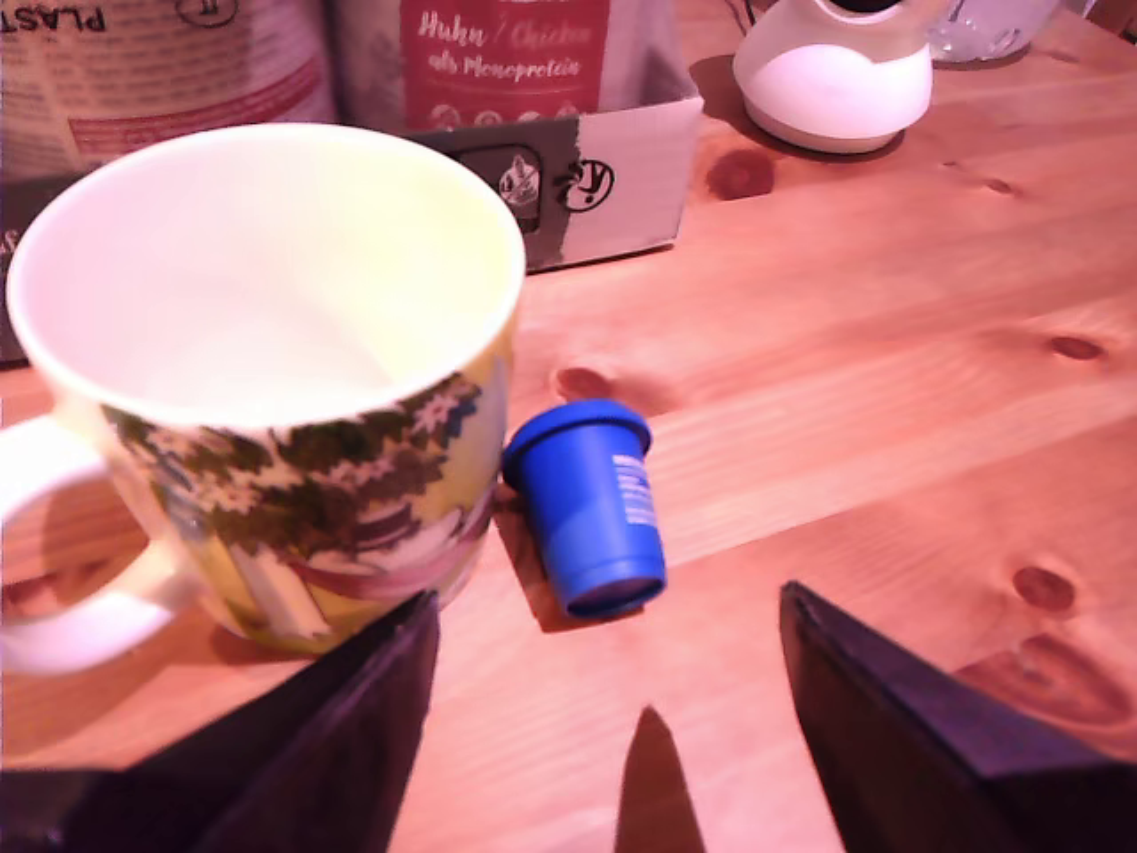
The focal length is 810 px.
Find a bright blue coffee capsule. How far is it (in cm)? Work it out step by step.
Location: (574, 461)
Opposite edges: (571, 404), (594, 617)
Size in pixels = sqrt((594 - 571)**2 + (617 - 404)**2) = 214 px
Physical size ~ 4.8 cm
Depth = focal length * physical size / size in pixels = 810 * 4.8 / 214 = 18.2 cm
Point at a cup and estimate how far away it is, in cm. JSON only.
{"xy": [267, 311], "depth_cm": 18.3}
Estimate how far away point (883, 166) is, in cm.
33.9
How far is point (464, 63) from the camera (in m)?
0.213
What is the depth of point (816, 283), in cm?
27.8
